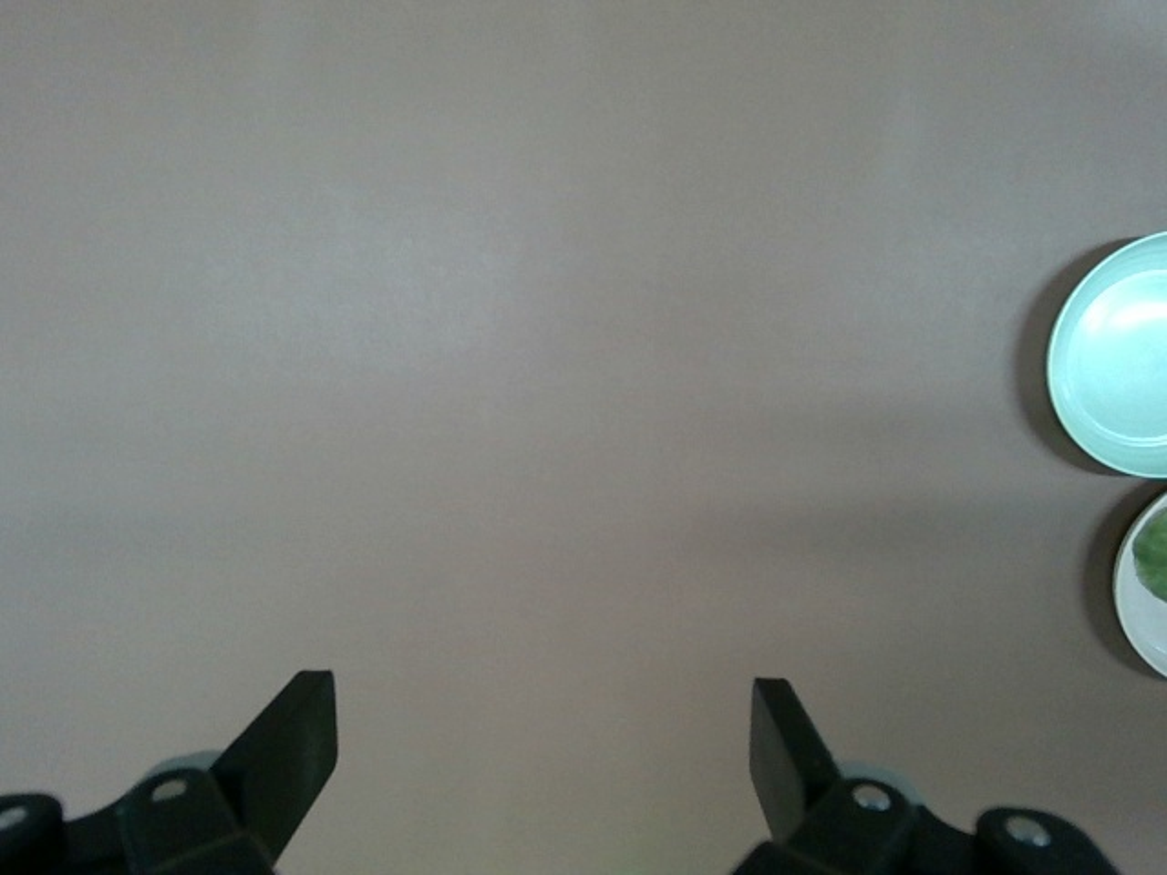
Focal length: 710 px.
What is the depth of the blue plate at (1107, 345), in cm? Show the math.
True size: about 16.5 cm
Edges: (1106, 259), (1106, 463)
Size in the image = 463 - 259 = 204 px
Distance from the camera = focal length * true size / size in the image = 710 * 16.5 / 204 = 57.4 cm
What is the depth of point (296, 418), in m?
0.63
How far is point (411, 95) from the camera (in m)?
0.58
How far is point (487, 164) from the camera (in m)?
0.59
